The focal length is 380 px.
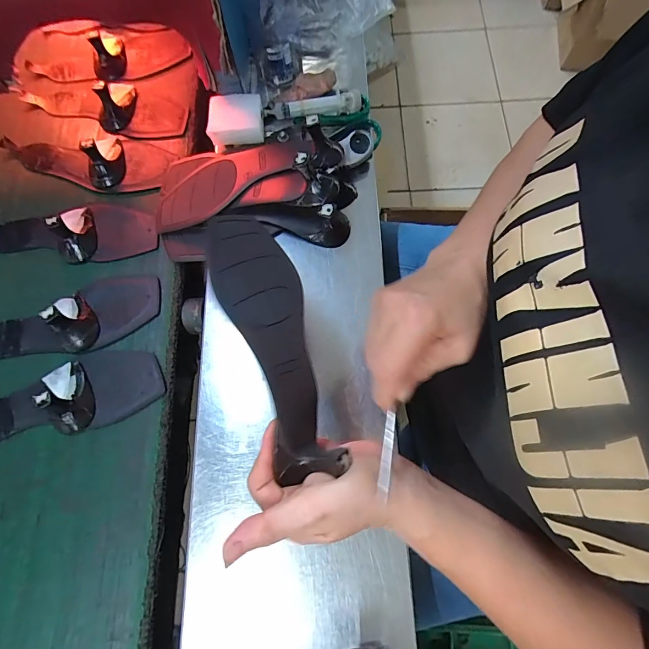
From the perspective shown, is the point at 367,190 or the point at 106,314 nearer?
the point at 106,314

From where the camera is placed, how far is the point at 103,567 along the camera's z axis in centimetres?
35.8

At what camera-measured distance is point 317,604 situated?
327mm

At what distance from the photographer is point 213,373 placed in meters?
0.384

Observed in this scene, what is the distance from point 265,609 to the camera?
0.327 metres

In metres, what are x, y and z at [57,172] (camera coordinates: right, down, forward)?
(-0.355, -0.202, 0.490)

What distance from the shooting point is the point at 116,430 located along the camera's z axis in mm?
390

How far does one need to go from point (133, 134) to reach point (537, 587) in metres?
0.629

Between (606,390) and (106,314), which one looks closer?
(606,390)

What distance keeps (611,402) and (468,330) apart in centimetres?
9.9

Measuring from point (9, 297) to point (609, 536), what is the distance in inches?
22.86

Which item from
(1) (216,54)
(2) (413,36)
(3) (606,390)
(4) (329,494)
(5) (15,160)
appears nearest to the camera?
(3) (606,390)

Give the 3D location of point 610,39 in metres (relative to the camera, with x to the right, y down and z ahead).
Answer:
(1.109, -1.108, 1.448)

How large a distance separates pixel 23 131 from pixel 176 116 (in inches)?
9.28

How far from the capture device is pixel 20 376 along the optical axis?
16.07 inches

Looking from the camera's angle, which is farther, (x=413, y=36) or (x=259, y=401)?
(x=413, y=36)

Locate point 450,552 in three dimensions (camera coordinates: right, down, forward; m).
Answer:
(0.081, 0.146, 0.249)

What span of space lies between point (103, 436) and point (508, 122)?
1.772 metres

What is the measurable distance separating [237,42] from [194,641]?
2.266 ft

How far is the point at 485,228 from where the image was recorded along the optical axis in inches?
11.81

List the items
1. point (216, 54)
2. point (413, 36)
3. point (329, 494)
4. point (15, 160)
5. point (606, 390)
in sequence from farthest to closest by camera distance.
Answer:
point (413, 36) → point (15, 160) → point (216, 54) → point (329, 494) → point (606, 390)

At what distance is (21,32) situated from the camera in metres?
0.387

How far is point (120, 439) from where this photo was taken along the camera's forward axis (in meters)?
0.389
